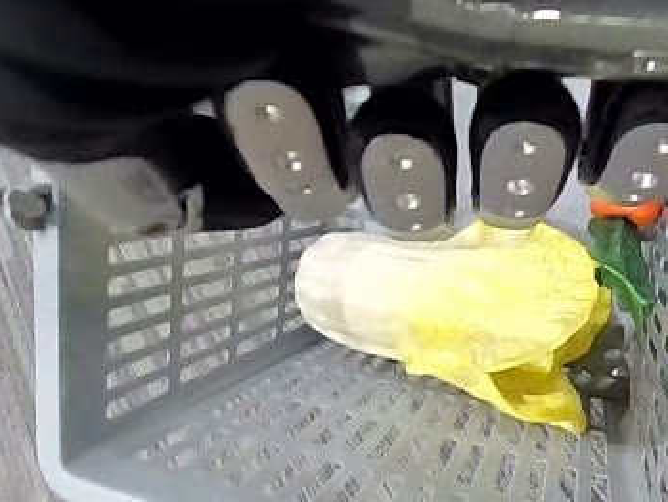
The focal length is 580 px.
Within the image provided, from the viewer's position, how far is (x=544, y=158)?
0.256 feet

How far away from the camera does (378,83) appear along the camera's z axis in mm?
77

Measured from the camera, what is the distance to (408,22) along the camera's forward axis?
0.202ft

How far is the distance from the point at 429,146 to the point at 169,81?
33 millimetres

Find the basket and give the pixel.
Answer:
[171,324]

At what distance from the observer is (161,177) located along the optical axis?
0.290 ft

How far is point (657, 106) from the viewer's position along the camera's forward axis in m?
0.066

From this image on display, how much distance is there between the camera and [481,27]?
5.8 centimetres

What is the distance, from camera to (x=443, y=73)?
2.77 inches

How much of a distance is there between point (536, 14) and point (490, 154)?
26 mm

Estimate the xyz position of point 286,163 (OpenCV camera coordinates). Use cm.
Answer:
(-0.7, -1.3, 8.6)

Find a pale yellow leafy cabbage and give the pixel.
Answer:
(441, 303)

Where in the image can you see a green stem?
[619, 238]

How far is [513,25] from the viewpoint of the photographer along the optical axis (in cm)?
5.7

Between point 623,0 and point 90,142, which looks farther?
point 90,142

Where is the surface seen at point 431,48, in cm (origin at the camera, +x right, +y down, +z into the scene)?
(1.1, -2.3, 6.4)

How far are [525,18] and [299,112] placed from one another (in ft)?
0.102

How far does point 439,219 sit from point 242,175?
1.29 inches
